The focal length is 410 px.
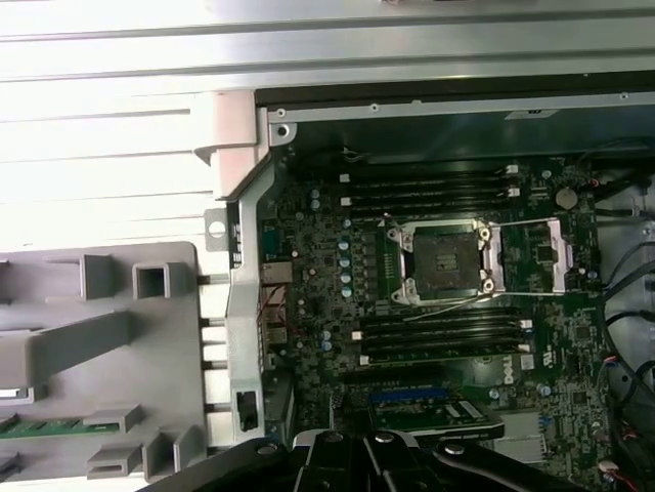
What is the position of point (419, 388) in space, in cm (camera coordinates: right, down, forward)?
(8.3, 12.3, 36.0)

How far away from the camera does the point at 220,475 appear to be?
0.090 m

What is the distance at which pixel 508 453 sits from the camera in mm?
359

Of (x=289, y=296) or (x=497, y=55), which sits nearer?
(x=289, y=296)

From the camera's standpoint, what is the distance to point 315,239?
362 mm

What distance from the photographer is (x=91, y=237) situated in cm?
37.8

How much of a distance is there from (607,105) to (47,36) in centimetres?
46.8

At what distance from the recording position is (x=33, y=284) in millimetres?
370

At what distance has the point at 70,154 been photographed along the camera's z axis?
0.380 m

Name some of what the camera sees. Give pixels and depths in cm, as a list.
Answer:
- green memory stick (31, 425): 35.3 cm

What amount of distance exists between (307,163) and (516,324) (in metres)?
0.227

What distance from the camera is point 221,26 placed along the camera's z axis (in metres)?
0.386

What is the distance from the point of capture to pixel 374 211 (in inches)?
14.24

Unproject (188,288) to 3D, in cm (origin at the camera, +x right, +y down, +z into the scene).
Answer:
(-12.6, 3.5, 37.4)

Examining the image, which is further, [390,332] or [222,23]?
[222,23]

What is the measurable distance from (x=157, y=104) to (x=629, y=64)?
46.0 centimetres

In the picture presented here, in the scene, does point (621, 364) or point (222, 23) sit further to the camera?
point (222, 23)

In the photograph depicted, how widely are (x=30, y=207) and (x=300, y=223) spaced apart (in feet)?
0.842
